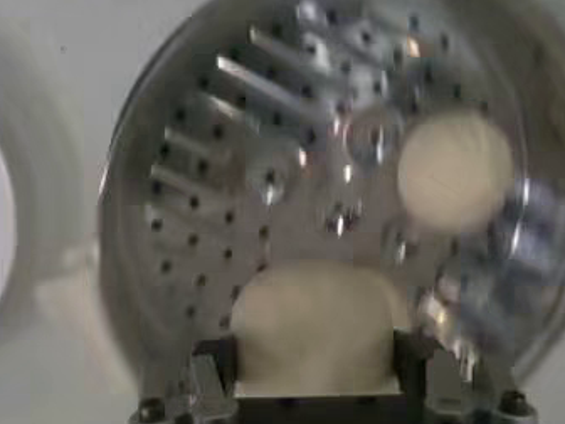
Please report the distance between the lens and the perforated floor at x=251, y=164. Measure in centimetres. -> Approx. 34.5 cm
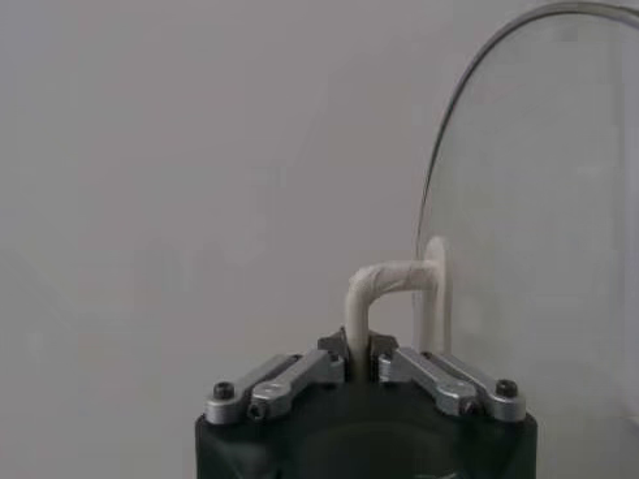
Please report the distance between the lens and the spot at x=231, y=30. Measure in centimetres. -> Approx. 56.6 cm
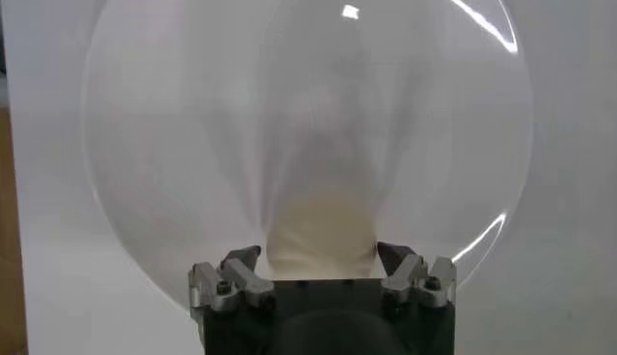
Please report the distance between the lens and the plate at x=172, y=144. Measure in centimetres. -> Approx. 22.9 cm
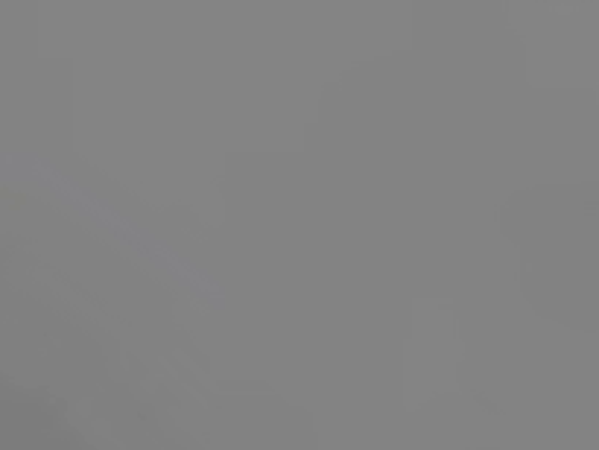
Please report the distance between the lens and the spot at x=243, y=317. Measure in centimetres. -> Approx. 66.3 cm
